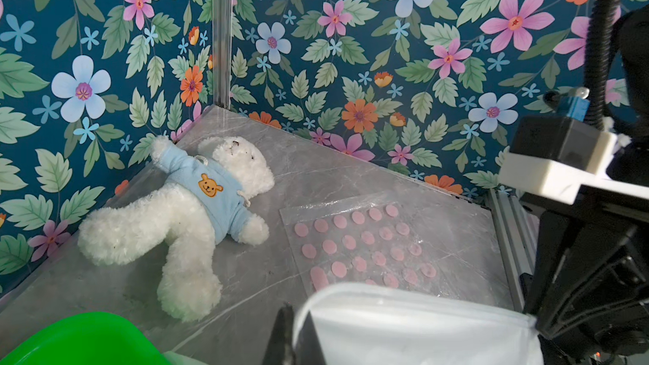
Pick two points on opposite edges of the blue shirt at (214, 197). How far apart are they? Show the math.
Real span ≈ 16.5 cm
Endpoints: (172, 146), (241, 229)
Span in pixels = √((241 - 172)² + (229 - 146)²) = 108 px
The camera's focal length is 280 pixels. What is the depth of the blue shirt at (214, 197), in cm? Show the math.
Distance = focal length × real span / span in pixels = 280 × 16.5 / 108 = 42.8 cm
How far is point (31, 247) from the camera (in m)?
0.40
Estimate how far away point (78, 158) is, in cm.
42.9
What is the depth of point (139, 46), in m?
0.47
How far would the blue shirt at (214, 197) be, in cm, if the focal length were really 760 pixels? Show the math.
Distance = focal length × real span / span in pixels = 760 × 16.5 / 108 = 116.1 cm
